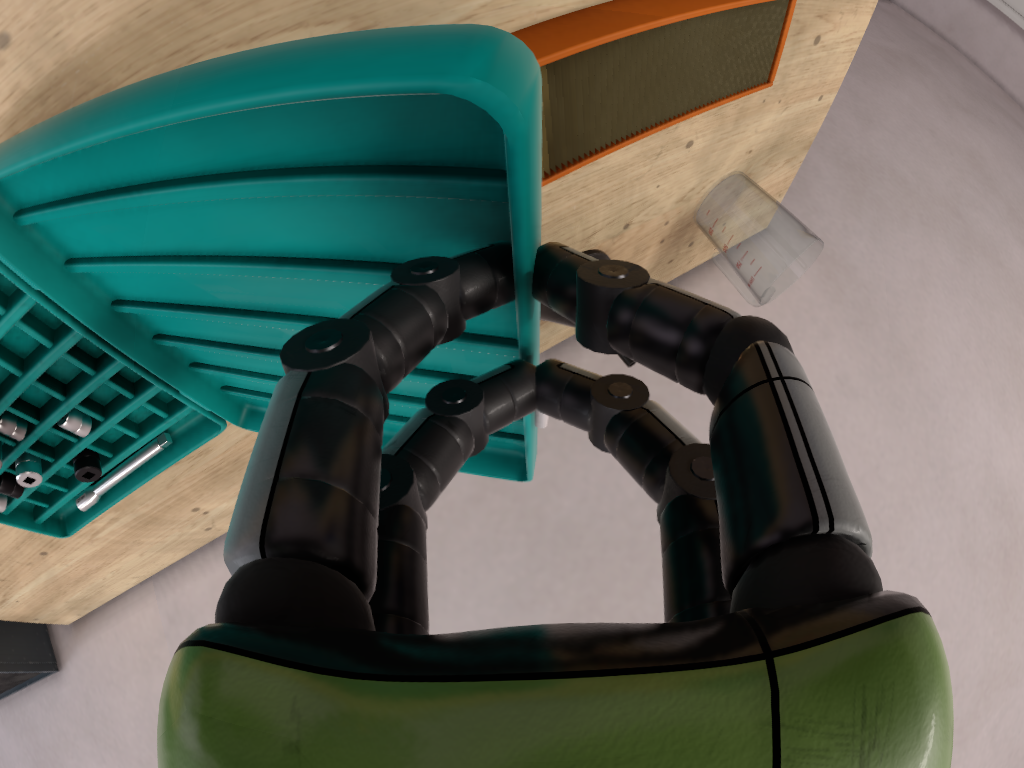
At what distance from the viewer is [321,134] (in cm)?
10.0

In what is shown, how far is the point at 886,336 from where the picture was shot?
2.264 feet

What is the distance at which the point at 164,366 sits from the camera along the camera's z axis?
0.862 feet

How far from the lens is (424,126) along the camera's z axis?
0.315 feet

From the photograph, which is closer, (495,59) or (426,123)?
(495,59)

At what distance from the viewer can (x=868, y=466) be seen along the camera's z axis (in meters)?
0.60

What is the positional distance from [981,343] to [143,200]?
1.25m

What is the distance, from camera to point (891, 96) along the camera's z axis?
3.359ft

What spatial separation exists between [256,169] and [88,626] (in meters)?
0.93

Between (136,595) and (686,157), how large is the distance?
1002 mm

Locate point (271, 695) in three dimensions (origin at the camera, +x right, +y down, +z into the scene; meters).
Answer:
(-0.019, 0.024, 0.029)

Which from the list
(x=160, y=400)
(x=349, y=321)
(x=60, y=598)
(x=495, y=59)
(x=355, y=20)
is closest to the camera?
(x=495, y=59)

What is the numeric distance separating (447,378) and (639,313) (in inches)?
5.78

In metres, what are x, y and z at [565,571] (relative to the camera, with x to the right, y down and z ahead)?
(0.068, 0.239, 0.580)

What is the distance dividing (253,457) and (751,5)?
0.41 meters

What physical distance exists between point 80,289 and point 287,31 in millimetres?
174

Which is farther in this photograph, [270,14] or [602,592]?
[602,592]

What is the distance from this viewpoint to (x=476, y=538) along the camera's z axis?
1.971ft

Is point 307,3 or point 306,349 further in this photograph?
point 307,3

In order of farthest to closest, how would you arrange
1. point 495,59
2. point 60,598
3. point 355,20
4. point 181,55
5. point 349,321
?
point 60,598 > point 355,20 > point 181,55 > point 349,321 > point 495,59

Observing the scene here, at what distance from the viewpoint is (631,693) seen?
28mm

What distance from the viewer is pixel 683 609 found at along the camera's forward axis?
0.08m

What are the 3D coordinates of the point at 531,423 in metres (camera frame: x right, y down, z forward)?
(0.009, 0.017, 0.210)
